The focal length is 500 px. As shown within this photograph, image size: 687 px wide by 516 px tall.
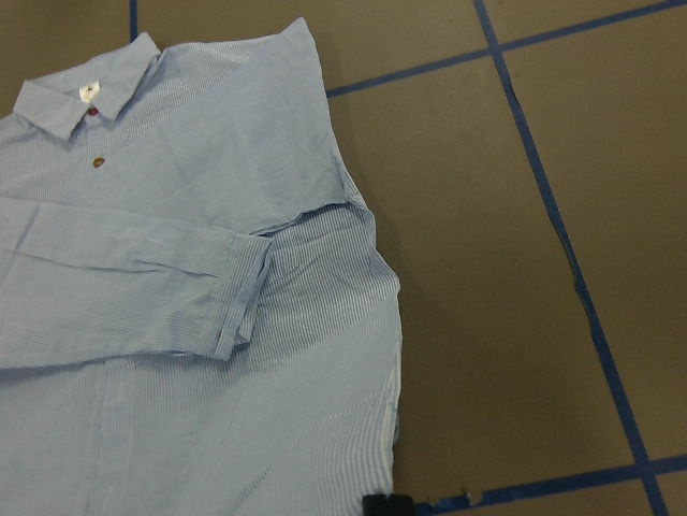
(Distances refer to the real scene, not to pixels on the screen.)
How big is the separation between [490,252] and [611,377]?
0.14m

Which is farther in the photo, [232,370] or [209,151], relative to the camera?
[209,151]

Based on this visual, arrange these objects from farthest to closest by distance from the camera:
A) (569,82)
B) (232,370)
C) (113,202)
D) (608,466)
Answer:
(113,202) → (569,82) → (232,370) → (608,466)

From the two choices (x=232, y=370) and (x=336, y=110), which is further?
(x=336, y=110)

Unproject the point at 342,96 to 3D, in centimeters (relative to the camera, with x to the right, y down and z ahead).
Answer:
(-0.2, -16.7, 51.9)

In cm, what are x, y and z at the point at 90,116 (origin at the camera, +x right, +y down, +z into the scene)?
(-28.9, -15.9, 56.3)

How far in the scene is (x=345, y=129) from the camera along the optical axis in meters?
0.50

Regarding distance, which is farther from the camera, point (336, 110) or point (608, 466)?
point (336, 110)

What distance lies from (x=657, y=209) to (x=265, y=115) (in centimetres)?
37.6

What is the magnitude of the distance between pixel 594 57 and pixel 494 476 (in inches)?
15.66

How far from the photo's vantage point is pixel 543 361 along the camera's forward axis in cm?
39.7

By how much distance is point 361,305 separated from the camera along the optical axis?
0.44 metres

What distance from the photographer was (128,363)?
45.1 centimetres

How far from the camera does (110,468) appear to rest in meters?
0.43

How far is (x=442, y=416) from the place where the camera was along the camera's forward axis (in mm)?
395

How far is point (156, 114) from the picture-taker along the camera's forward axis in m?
0.54

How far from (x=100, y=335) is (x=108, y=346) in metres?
0.01

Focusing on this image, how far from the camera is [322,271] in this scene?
1.487ft

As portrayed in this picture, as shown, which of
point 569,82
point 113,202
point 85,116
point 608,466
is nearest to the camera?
point 608,466

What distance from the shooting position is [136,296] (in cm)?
47.1

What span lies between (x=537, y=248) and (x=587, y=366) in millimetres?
103

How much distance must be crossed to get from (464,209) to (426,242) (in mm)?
47

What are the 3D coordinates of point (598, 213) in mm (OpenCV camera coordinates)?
(220, -37, 430)
